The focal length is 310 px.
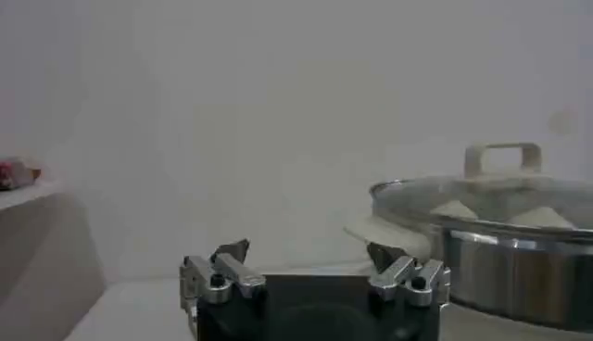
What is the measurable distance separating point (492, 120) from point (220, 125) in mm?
629

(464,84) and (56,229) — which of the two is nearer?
(56,229)

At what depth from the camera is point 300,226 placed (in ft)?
2.214

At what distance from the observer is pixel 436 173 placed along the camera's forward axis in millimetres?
711

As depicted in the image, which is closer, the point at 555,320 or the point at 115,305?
the point at 555,320

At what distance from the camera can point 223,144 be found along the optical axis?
2.059 ft

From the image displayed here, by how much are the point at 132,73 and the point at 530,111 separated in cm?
89.8

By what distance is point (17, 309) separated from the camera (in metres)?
0.615

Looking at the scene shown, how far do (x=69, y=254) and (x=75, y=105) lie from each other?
0.299m

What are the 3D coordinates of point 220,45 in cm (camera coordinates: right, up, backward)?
(-14.6, 24.6, -60.0)

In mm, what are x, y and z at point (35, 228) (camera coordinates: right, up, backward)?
(-511, -114, -600)

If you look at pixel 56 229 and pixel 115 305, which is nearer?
pixel 115 305

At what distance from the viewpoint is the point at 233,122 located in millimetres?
625

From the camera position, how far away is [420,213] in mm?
273

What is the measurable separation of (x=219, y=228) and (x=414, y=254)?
469mm

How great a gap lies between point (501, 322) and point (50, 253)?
75.3 cm

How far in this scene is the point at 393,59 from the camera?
660 mm

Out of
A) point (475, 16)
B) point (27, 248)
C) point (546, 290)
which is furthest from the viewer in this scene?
point (475, 16)

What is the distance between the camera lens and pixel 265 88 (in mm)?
625

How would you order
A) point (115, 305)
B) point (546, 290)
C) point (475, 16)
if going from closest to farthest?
point (546, 290) < point (115, 305) < point (475, 16)

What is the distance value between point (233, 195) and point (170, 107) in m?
0.217

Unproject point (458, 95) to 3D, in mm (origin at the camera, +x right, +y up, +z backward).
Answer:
(375, 172, -696)

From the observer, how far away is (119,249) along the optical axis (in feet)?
2.058
